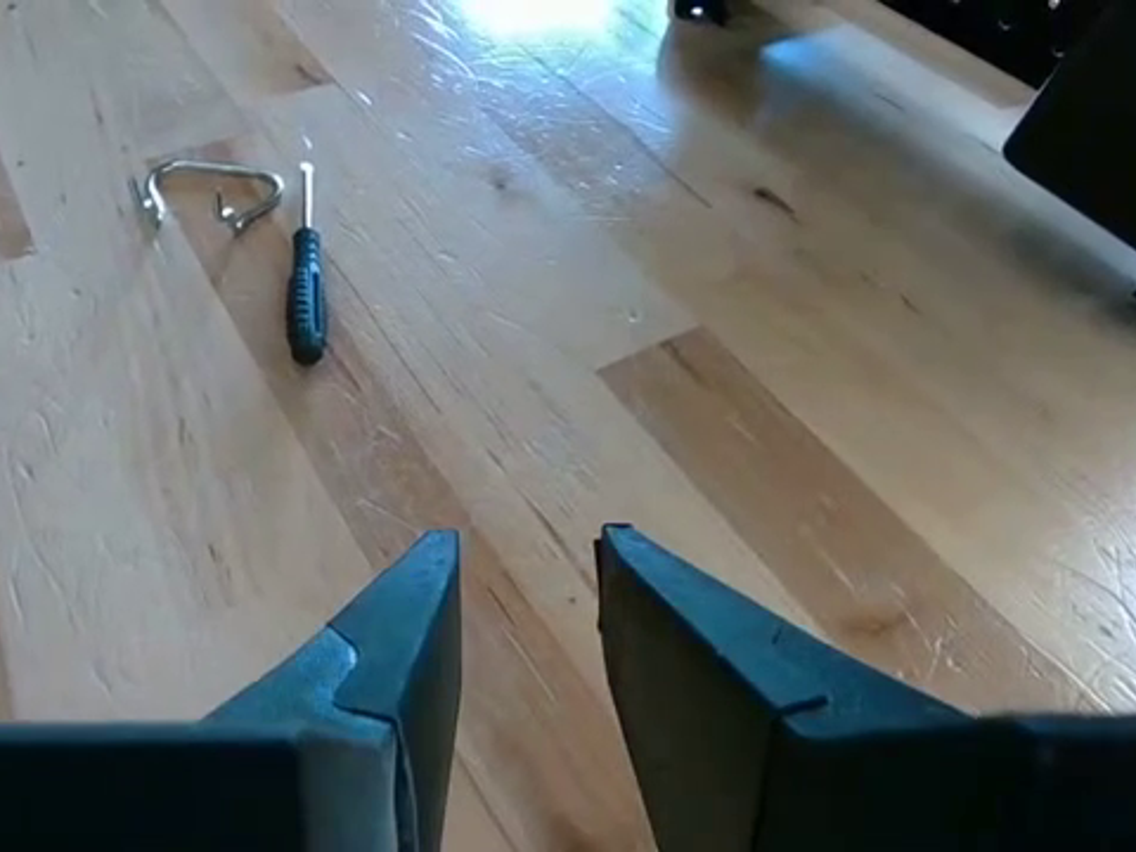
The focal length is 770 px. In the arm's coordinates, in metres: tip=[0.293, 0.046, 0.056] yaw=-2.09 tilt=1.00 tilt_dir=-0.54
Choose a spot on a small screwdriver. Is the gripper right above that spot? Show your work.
Small screwdriver: pixel (304, 280)
Going straight down, the gripper lands at: (496, 714)
Error right in the picture ≈ -0.058 m
Error up in the picture ≈ 0.127 m
Picture right, in the arm's axes = (cos(yaw), sin(yaw)) = (cos(-2.09), sin(-2.09)) = (-0.496, -0.868)
Picture up, in the arm's axes = (-sin(yaw), cos(yaw)) = (0.868, -0.496)
Move = error right × picture right + error up × picture up = -0.058 × (-0.496, -0.868) + 0.127 × (0.868, -0.496) = (0.139, -0.013) m
New position = tip + move = (0.293, 0.046) + (0.139, -0.013) = (0.432, 0.033) m
Distance to move = √(0.139² + (-0.013)²) = 0.140 m
Lined up (within 0.02 m)? 0.140 ≥ 0.02, so no
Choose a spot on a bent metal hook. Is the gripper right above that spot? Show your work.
Bent metal hook: pixel (216, 166)
Going straight down, the gripper lands at: (496, 714)
Error right in the picture ≈ -0.098 m
Error up in the picture ≈ 0.189 m
Picture right, in the arm's axes = (cos(yaw), sin(yaw)) = (cos(-2.09), sin(-2.09)) = (-0.496, -0.868)
Picture up, in the arm's axes = (-sin(yaw), cos(yaw)) = (0.868, -0.496)
Move = error right × picture right + error up × picture up = -0.098 × (-0.496, -0.868) + 0.189 × (0.868, -0.496) = (0.213, -0.009) m
New position = tip + move = (0.293, 0.046) + (0.213, -0.009) = (0.506, 0.037) m
Distance to move = √(0.213² + (-0.009)²) = 0.213 m
Lined up (within 0.02 m)? 0.213 ≥ 0.02, so no
